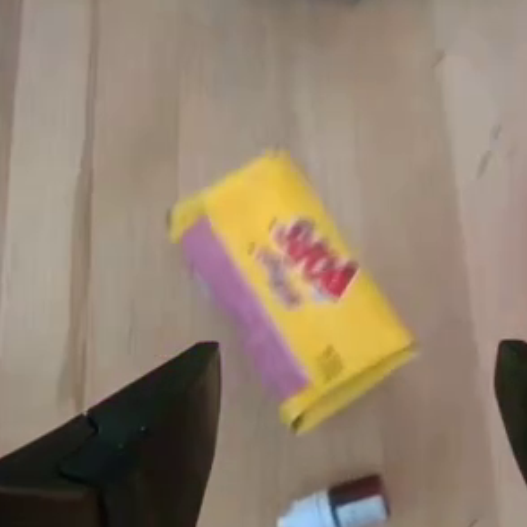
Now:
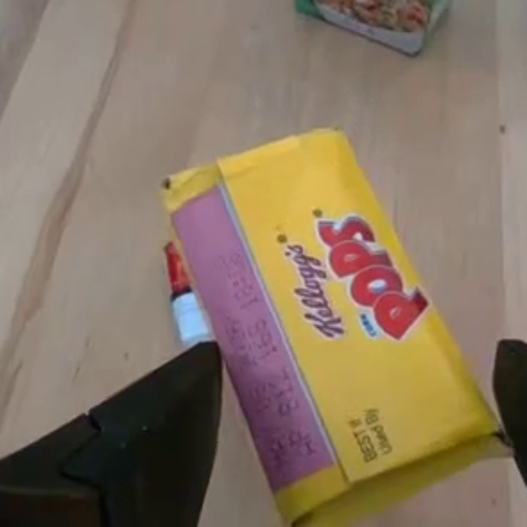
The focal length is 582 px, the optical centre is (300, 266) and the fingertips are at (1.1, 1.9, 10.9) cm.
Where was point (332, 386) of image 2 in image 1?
[301, 339]
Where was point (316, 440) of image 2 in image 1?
[297, 372]
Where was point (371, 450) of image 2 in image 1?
[332, 371]
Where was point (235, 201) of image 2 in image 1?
[217, 226]
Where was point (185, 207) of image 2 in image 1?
[185, 235]
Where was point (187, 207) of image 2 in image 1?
[186, 234]
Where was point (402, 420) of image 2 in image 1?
[348, 350]
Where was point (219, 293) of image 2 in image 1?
[220, 290]
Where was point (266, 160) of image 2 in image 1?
[232, 193]
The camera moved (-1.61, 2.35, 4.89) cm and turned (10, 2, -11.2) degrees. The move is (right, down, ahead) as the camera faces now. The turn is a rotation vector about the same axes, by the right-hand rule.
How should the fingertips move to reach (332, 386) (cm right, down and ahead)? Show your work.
Match in image 1: (301, 339)
Lens distortion: small
Without the rotation = (301, 339) rotated by (-10, -2, 11.2) degrees = (255, 442)
Disparity in x = 255 − 332 = -77 px
Pixels from centre = 255 − 300 = -45 px
Depth = (focal length × move right − pixels from centre × move ahead) ÷ disparity = (582 × (-1.61) − (-45) × 4.89) ÷ (-77) = (-937.02 − (-220.05)) ÷ (-77) = -716.97 ÷ (-77) = 9.3 cm
Right of the camera = (x − centre x) × depth ÷ focal length = (332 − 300) × 9.3 ÷ 582 = 0.5 cm
Down from the camera = (y − centre y) × depth ÷ focal length = (386 − 266) × 9.3 ÷ 582 = 1.9 cm
Offset = (right, down, depth) − fingertips = (0.5, 1.9, 9.3) − (1.1, 1.9, 10.9) = (-0.6, 0.0, -1.6) cm
Between the fingers? yes
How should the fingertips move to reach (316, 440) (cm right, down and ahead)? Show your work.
Match in image 1: (297, 372)
Lens distortion: small
Without the rotation = (297, 372) rotated by (-10, -2, 11.2) degrees = (244, 476)
Disparity in x = 244 − 316 = -72 px
Pixels from centre = 244 − 300 = -56 px
Depth = (focal length × move right − pixels from centre × move ahead) ÷ disparity = (582 × (-1.61) − (-56) × 4.89) ÷ (-72) = (-937.02 − (-273.84)) ÷ (-72) = -663.18 ÷ (-72) = 9.2 cm
Right of the camera = (x − centre x) × depth ÷ focal length = (316 − 300) × 9.2 ÷ 582 = 0.3 cm
Down from the camera = (y − centre y) × depth ÷ focal length = (440 − 266) × 9.2 ÷ 582 = 2.8 cm
Offset = (right, down, depth) − fingertips = (0.3, 2.8, 9.2) − (1.1, 1.9, 10.9) = (-0.8, 0.9, -1.7) cm
Between the fingers? yes
